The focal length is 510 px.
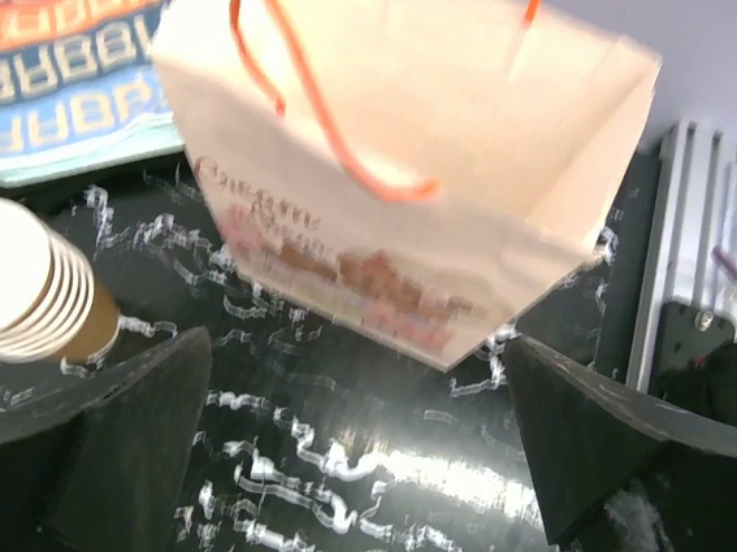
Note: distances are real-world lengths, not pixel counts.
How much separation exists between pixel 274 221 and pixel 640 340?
369mm

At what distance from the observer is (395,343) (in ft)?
1.49

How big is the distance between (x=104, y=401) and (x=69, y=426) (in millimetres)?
11

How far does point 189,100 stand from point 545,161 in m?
0.22

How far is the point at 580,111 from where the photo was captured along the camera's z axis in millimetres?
282

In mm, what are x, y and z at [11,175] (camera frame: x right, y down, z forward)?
(-317, -89, 443)

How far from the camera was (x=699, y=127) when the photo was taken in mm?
565

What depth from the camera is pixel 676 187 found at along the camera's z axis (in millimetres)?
540

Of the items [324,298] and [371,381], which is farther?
[371,381]

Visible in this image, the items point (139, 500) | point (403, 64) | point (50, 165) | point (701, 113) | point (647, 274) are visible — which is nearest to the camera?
point (139, 500)

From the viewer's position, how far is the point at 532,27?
0.26 m

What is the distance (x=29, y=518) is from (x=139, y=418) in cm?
3.3

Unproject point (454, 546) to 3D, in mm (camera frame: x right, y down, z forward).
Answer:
(70, 222, 412)

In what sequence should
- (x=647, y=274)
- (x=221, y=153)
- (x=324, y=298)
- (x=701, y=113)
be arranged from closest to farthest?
(x=221, y=153), (x=324, y=298), (x=647, y=274), (x=701, y=113)

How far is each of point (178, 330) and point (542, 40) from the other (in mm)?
361

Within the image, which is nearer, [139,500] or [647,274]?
[139,500]

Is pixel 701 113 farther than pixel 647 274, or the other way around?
pixel 701 113

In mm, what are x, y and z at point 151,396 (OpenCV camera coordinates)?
(-46, 26, 106)

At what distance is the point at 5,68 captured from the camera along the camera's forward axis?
18.49 inches

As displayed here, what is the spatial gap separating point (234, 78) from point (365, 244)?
0.11m

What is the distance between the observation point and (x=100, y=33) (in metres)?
0.47

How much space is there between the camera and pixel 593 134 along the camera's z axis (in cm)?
29.1

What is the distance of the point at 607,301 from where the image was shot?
19.47 inches
